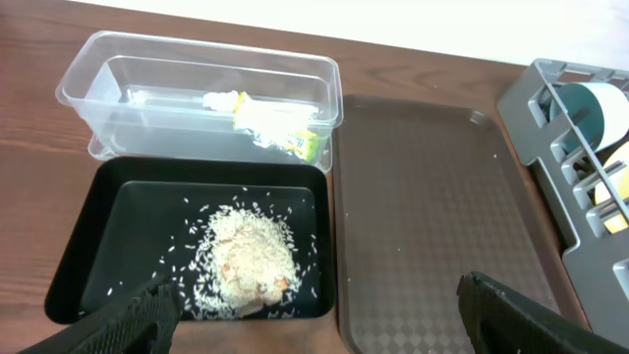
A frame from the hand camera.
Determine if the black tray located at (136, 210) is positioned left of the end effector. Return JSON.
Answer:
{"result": true}
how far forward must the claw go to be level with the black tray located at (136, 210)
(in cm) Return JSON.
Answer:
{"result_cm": 25.7}
